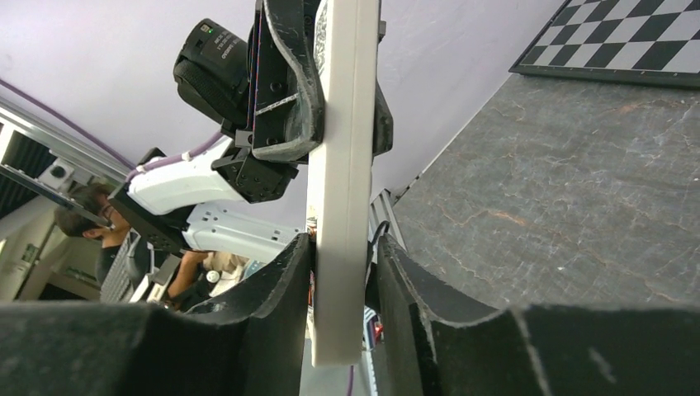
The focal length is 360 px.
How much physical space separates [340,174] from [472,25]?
2.149ft

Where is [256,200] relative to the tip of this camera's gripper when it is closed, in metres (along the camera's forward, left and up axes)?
(0.214, 0.092, 0.016)

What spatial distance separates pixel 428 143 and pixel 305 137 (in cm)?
66.4

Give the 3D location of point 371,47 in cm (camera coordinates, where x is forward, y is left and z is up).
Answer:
(13.3, -0.9, 5.7)

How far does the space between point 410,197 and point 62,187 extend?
0.69 meters

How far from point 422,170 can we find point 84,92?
688 mm

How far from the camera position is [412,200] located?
0.68 m

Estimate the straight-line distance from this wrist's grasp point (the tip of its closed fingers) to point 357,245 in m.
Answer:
0.02

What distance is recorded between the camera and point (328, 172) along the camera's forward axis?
0.13m

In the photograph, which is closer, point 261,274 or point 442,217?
point 261,274

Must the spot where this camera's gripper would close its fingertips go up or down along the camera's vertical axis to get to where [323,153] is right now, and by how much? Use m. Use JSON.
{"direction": "up", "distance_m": 0.033}

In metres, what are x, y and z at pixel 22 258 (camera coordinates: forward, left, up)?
(3.616, 3.327, -0.608)

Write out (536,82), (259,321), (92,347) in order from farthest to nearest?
1. (536,82)
2. (259,321)
3. (92,347)

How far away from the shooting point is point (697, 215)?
28.4 centimetres

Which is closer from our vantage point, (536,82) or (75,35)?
(536,82)

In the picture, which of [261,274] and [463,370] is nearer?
[463,370]

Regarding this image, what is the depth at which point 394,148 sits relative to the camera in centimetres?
76.5

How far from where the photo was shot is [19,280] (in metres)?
3.55

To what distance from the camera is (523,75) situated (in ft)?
1.95

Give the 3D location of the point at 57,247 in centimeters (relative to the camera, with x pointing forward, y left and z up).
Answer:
(377.9, 311.1, -52.1)

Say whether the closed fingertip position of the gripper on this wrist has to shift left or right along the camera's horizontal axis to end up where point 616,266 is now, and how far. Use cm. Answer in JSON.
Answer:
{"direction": "right", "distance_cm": 23.9}

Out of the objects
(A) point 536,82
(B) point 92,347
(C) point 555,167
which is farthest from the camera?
(A) point 536,82

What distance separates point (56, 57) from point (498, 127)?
0.79 metres

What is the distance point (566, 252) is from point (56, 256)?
15.659ft

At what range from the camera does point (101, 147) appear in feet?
2.37

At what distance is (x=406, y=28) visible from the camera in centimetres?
65.4

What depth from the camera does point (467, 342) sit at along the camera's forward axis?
0.139ft
